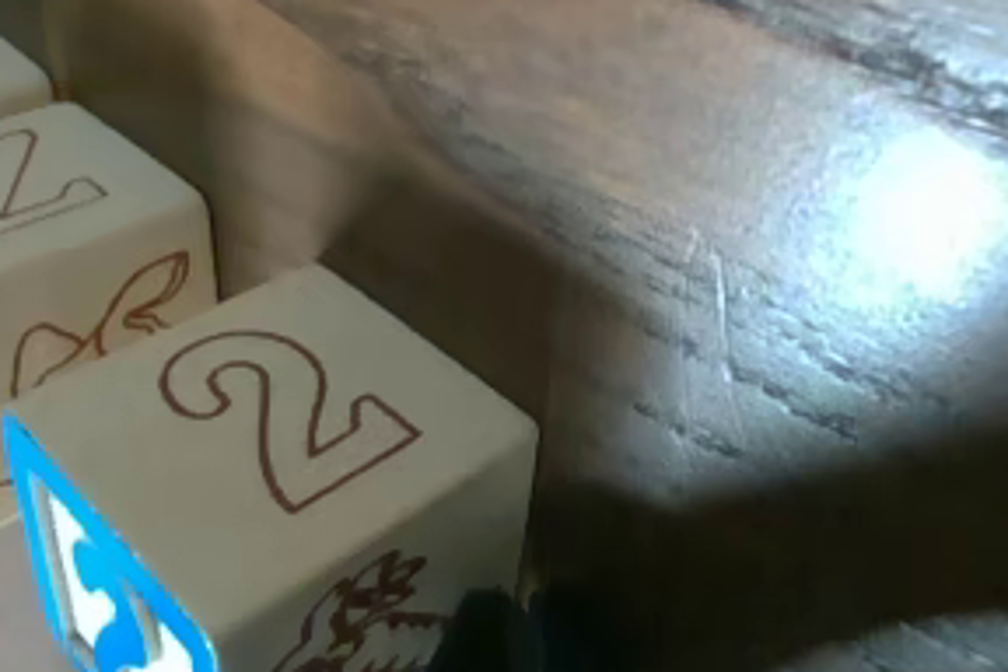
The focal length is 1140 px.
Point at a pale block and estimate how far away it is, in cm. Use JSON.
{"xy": [278, 467], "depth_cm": 8.2}
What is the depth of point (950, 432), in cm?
6.1
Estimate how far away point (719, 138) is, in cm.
6.5
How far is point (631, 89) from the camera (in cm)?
6.8
